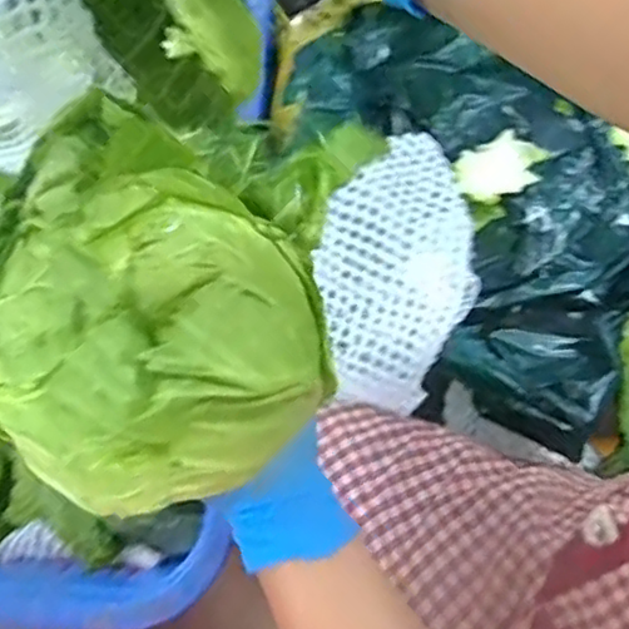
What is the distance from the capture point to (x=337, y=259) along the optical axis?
577mm

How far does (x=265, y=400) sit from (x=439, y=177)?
35.6cm

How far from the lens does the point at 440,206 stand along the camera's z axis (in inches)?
23.62

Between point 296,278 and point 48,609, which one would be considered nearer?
point 296,278

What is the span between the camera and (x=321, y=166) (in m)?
0.356

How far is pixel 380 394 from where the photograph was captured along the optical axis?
1.855 ft

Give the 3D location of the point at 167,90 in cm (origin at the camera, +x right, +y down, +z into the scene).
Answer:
(-8.9, -13.6, 47.1)

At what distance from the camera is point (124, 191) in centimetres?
31.5

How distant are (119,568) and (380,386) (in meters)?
0.336

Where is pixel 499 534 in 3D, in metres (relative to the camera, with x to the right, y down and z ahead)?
(0.117, 0.137, 0.495)

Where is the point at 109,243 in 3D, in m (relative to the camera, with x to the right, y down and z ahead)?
(-0.077, -0.027, 0.300)

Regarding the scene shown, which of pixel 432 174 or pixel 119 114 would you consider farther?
pixel 432 174

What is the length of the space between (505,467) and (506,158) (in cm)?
26.4

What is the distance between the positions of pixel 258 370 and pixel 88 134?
0.488ft

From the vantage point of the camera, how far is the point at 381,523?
1.672 feet

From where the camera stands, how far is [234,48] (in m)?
0.377

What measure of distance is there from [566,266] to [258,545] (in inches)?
13.81

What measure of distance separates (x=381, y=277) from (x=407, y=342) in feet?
0.172

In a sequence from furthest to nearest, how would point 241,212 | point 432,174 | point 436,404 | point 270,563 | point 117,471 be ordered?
1. point 436,404
2. point 432,174
3. point 270,563
4. point 241,212
5. point 117,471

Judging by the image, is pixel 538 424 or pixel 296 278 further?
pixel 538 424

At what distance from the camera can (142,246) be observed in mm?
301

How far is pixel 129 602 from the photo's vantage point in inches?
25.01

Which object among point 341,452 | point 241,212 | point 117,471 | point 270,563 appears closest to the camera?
point 117,471
